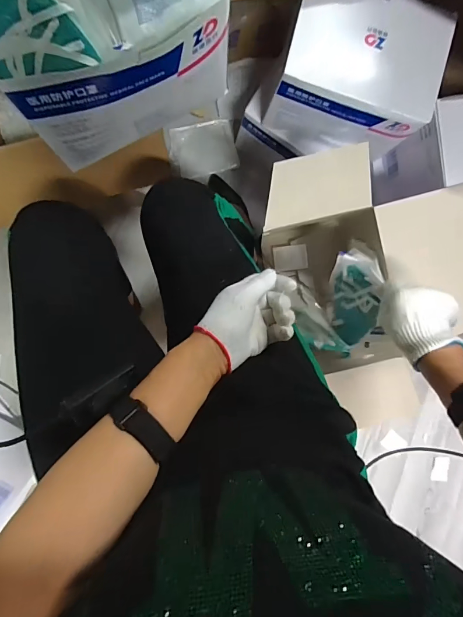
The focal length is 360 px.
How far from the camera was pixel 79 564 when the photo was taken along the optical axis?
0.232 meters

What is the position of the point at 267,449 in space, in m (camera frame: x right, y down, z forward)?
(0.034, 0.134, 0.340)

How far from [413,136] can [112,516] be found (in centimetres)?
77.0

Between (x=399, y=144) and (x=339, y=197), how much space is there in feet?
0.845

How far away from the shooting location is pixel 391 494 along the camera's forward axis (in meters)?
1.072

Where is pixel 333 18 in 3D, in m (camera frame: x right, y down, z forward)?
(0.165, -0.468, 0.581)

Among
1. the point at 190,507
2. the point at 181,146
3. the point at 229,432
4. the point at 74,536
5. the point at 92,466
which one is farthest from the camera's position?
the point at 181,146

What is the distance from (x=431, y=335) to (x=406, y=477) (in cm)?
81.1

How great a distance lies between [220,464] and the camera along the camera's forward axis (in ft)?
1.086

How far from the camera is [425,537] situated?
1107 millimetres

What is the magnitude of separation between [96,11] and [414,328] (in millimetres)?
511

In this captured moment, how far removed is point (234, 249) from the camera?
1.532 ft

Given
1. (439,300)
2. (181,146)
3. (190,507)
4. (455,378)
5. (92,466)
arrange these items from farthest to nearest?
(181,146) > (439,300) > (455,378) > (190,507) > (92,466)

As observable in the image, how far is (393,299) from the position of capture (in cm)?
49.1

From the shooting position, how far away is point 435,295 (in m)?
0.481

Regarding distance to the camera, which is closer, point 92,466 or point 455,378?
point 92,466

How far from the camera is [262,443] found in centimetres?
34.3

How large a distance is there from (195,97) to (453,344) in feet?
1.557

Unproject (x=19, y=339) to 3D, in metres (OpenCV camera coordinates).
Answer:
(-0.255, 0.037, 0.433)

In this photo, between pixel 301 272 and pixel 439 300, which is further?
pixel 301 272

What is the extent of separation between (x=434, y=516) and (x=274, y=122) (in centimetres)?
119.4

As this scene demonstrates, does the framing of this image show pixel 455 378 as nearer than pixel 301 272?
Yes

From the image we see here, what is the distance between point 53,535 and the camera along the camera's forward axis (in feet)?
0.760
